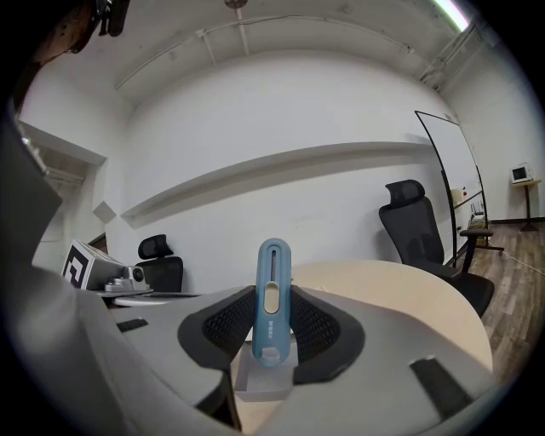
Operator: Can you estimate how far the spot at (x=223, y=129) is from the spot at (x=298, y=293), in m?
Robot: roughly 1.032 meters
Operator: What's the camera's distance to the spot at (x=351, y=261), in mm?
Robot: roughly 671 millimeters
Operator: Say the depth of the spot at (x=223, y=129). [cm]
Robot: roughly 76.0 centimeters
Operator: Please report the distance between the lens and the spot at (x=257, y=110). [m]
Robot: roughly 0.762 meters
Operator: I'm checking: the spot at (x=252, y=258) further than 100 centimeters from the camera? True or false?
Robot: false
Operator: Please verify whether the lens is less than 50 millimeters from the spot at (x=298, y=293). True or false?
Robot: false
